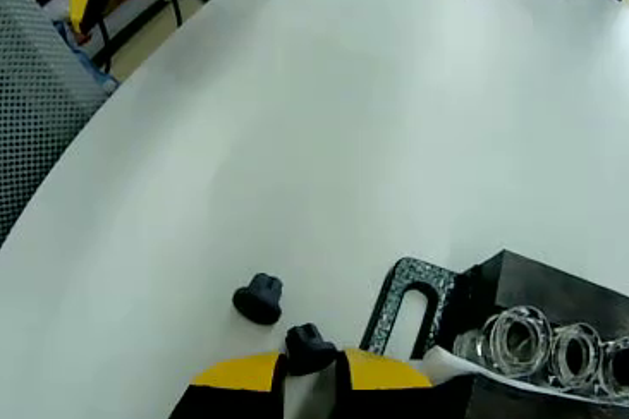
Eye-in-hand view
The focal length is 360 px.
A gripper closing on the small dark rubber stopper at 256,301 needs an opening of about 1.7 centimeters.
